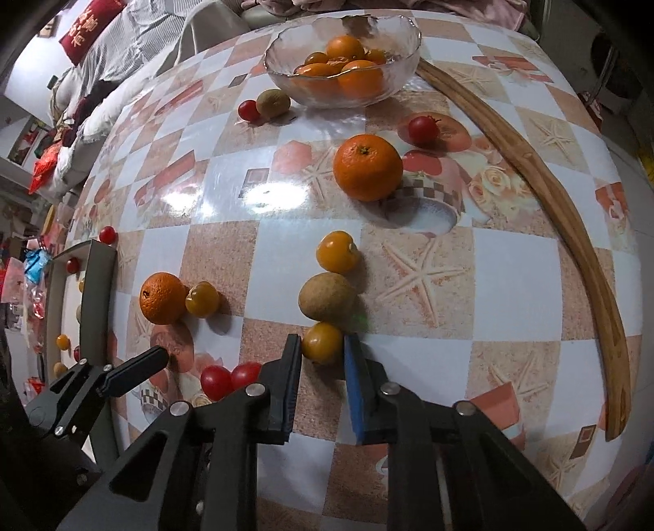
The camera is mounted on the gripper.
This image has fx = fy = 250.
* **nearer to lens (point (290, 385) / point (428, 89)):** point (290, 385)
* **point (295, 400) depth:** 8.6 cm
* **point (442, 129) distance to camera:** 13.9 cm
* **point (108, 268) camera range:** 19.3 cm
